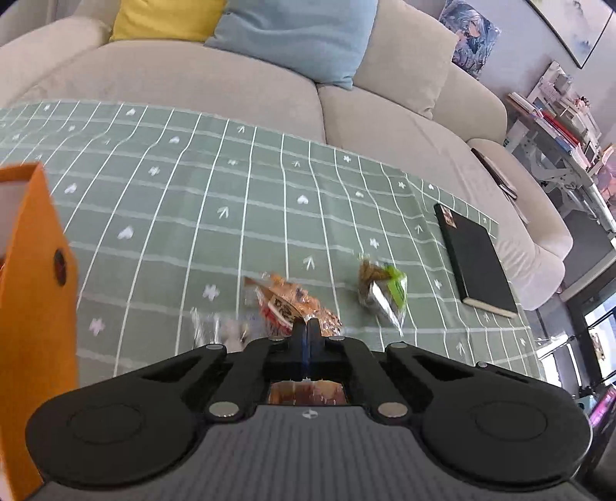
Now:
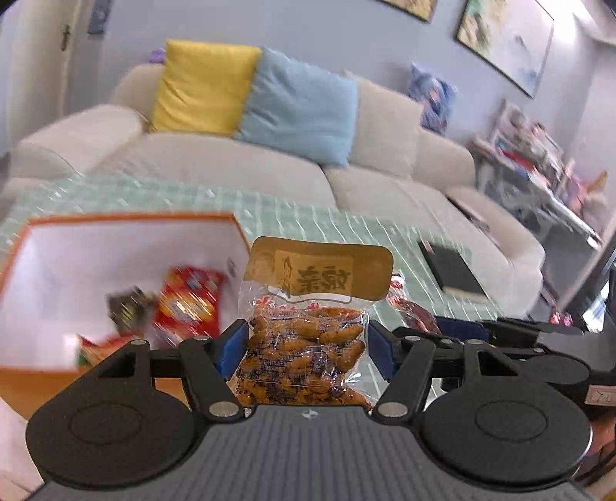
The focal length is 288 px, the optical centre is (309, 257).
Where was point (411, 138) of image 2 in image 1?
[438, 70]
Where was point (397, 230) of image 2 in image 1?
[407, 185]
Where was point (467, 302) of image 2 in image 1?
[489, 316]
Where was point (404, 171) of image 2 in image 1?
[425, 107]
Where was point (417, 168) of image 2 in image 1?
[441, 108]
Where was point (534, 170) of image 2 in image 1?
[578, 147]
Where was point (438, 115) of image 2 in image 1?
[474, 53]
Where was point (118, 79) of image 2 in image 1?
out of view
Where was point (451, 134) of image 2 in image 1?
[485, 81]
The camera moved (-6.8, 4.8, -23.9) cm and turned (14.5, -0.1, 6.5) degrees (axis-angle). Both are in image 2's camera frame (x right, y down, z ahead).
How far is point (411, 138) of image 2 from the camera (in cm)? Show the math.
Same point in image 1: (438, 70)
Lens distortion: too large to triangulate
Estimated depth ≈ 117.4 cm
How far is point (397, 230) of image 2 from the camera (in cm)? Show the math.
Same point in image 1: (407, 185)
Lens distortion: too large to triangulate
Estimated depth ≈ 75.2 cm
